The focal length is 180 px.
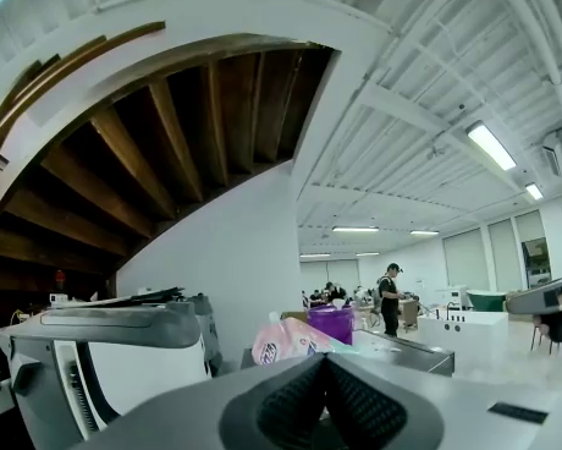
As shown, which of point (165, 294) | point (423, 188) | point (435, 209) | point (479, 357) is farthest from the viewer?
point (435, 209)

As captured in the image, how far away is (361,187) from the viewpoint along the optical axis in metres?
2.801

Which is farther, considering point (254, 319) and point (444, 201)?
point (444, 201)

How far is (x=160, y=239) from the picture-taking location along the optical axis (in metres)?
1.589

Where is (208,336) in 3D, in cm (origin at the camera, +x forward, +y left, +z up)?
(106.7, 51.3, -70.7)

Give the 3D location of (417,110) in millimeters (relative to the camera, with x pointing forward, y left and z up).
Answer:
(1255, -1097, 1068)

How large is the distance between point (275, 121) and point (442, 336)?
3513 mm

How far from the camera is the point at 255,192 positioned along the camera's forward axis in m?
1.921

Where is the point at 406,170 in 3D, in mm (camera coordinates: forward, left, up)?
(2243, -1712, 855)

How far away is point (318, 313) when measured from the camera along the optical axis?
54.4 cm

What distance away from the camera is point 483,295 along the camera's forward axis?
2659mm

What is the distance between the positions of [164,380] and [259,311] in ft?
4.394

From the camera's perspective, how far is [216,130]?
1.164 meters

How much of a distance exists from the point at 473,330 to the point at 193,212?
12.089 ft

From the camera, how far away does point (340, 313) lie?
51.8 cm

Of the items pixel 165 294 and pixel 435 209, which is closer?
pixel 165 294

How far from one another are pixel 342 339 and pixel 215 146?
1382 millimetres

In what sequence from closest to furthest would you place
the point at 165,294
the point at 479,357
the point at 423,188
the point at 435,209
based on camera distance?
1. the point at 165,294
2. the point at 479,357
3. the point at 423,188
4. the point at 435,209

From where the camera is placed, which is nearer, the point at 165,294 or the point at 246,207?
the point at 165,294

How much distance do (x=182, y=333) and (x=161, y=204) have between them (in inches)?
46.81

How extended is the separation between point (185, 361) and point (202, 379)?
112 millimetres

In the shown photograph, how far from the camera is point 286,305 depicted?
5.564ft

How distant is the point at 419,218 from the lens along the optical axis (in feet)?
12.072
